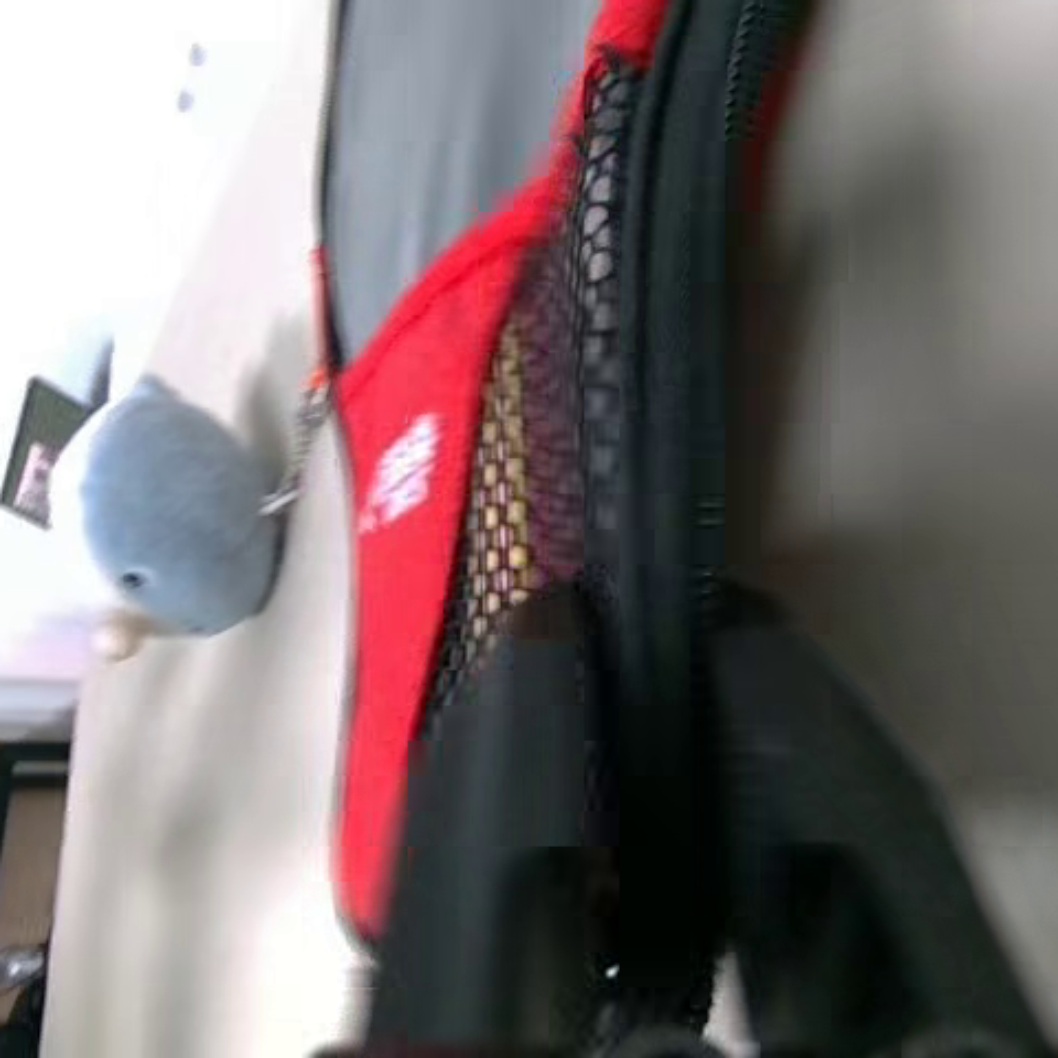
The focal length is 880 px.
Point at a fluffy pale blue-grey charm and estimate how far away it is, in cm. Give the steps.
Location: (179, 538)
Endpoints: (88, 426), (264, 602)
Size in pixels = sqrt((264 - 88)**2 + (602 - 426)**2) = 249 px
Physical size ~ 8.9 cm
Depth = focal length * physical size / size in pixels = 880 * 8.9 / 249 = 31.5 cm
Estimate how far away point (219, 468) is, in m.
0.314
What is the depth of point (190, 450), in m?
0.307
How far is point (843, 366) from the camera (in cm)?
10.6
